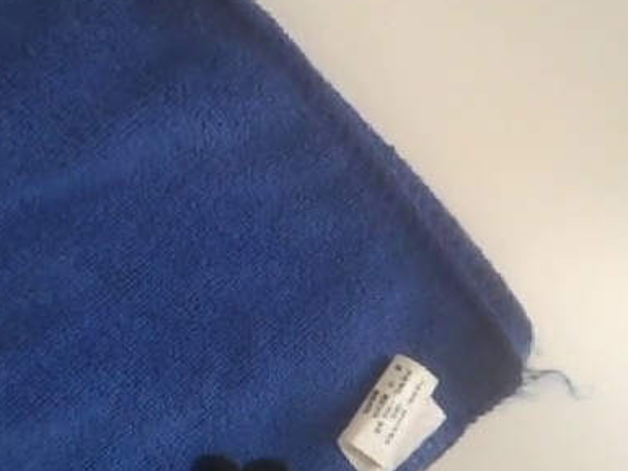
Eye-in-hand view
Determine the length of the white label. (in millimetres) Digits only.
=> 30
Depth to the white label, please. (in millimetres) Digits only.
=> 198
